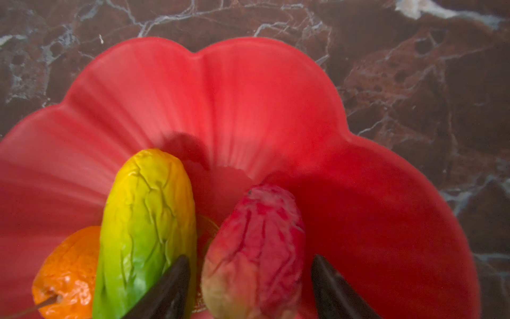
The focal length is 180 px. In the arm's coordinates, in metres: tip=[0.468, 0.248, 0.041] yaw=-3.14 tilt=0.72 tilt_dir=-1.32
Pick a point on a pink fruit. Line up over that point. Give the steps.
Pink fruit: at (252, 273)
Going straight down, the gripper lands at: (246, 263)
Gap right in the image: about 0.007 m
Gap up in the image: about 0.003 m
Image right, in the arm's axes = (cos(yaw), sin(yaw)) = (cos(-3.14), sin(-3.14)) = (-1.000, -0.002)
Image up, in the arm's axes = (-sin(yaw), cos(yaw)) = (0.002, -1.000)
Move = gap right * image right + gap up * image up = 0.007 * (-1.000, -0.002) + 0.003 * (0.002, -1.000) = (-0.007, -0.003) m
Target = tip + move = (0.468, 0.248) + (-0.007, -0.003) = (0.461, 0.245) m
Distance to move = sqrt((-0.007)^2 + (-0.003)^2) = 0.008 m
Lined up before the move (within 0.02 m)? 0.008 < 0.02, so yes
